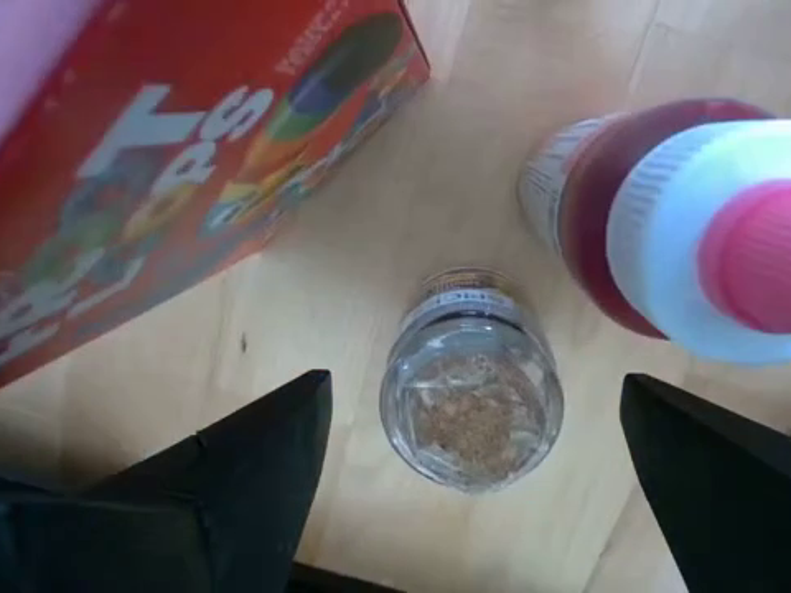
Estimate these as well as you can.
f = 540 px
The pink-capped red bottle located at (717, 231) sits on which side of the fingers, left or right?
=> Right
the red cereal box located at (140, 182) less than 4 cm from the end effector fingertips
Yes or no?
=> No
